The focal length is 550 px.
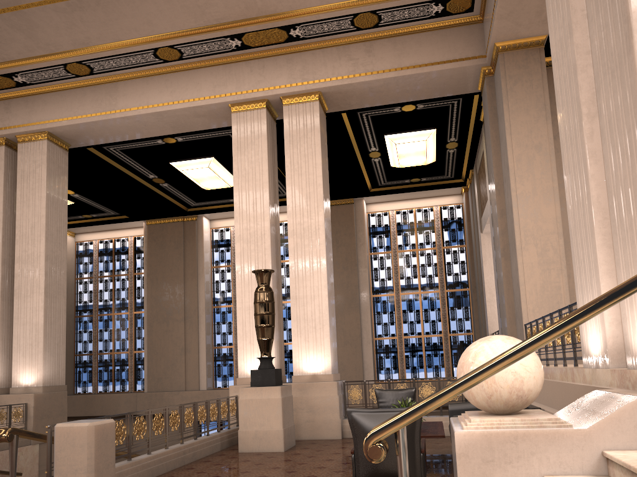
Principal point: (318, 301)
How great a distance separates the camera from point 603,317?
388cm

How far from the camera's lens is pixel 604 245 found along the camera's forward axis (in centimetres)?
392

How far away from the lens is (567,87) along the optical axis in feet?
14.4

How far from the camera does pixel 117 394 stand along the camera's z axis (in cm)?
1748

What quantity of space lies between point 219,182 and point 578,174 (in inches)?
462

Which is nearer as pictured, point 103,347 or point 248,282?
point 248,282

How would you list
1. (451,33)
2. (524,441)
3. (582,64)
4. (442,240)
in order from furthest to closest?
(442,240)
(451,33)
(582,64)
(524,441)

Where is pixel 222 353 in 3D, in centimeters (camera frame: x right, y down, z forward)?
(-313, 171, 1787)

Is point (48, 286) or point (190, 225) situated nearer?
point (48, 286)

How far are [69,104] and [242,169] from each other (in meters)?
4.00

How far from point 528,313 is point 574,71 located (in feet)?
15.9

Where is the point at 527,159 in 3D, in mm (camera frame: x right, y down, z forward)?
(3316, -2253, 8681)

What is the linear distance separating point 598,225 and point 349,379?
1271 centimetres

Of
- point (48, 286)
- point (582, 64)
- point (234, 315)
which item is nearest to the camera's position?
point (582, 64)

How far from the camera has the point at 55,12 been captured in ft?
30.1

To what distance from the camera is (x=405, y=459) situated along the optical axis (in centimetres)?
243

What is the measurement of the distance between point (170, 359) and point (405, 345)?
7.46m

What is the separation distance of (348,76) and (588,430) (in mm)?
8700

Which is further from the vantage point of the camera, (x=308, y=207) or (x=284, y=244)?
(x=284, y=244)

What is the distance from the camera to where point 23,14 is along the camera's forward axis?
920 centimetres

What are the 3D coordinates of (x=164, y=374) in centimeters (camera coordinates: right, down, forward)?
(-491, 235, 1748)

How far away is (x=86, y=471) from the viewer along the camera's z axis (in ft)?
15.2

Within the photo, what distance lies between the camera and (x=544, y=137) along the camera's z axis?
867 cm
